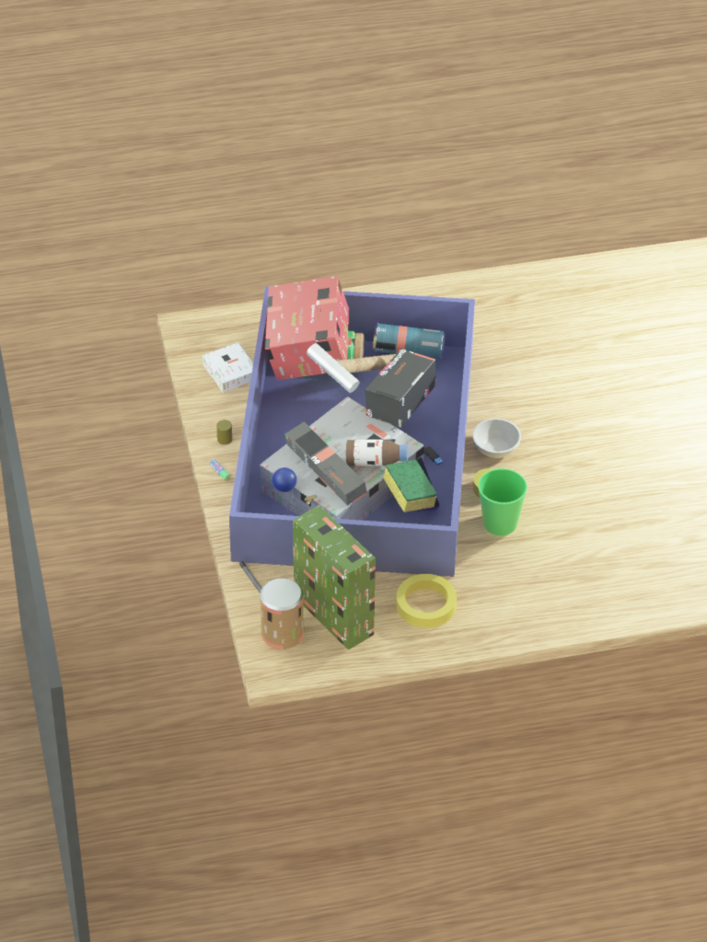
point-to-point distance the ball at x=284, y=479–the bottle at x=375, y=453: 17 cm
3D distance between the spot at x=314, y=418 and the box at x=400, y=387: 22 cm
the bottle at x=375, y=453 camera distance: 495 cm
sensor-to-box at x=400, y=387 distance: 503 cm
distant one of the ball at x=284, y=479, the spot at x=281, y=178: The spot at x=281, y=178
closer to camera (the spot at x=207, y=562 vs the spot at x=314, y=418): The spot at x=314, y=418
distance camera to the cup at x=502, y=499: 499 cm
